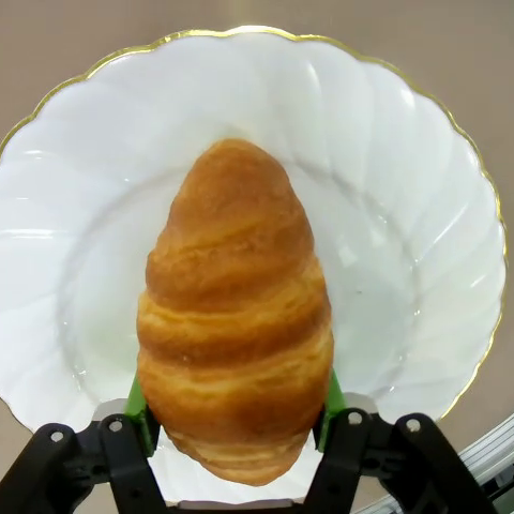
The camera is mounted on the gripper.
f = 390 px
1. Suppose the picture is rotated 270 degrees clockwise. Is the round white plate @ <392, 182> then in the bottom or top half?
Top
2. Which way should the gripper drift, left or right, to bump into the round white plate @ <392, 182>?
Right
